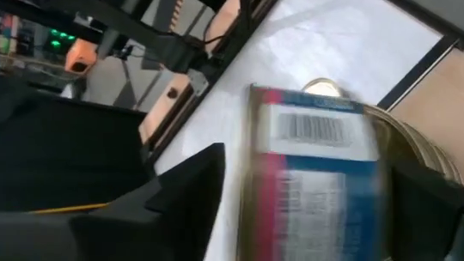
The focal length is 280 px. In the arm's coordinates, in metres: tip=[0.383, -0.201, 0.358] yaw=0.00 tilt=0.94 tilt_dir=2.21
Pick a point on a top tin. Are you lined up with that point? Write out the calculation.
Top tin: at (314, 167)
Where the gripper would land, going straight down: (295, 159)
Error right in the image ≈ 0.019 m
Error up in the image ≈ -0.008 m
Image right, in the arm's axes = (cos(yaw), sin(yaw)) = (cos(0.00), sin(0.00)) = (1.000, 0.000)
Image up, in the arm's axes = (-sin(yaw), cos(yaw)) = (0.000, 1.000)
Move = error right * image right + error up * image up = 0.019 * (1.000, 0.000) + (-0.008) * (0.000, 1.000) = (0.019, -0.008) m
Goal = tip + move = (0.383, -0.201) + (0.019, -0.008) = (0.402, -0.209) m
Distance to move = sqrt(0.019^2 + (-0.008)^2) = 0.021 m
Lined up (within 0.02 m)? 0.021 >= 0.02, so no
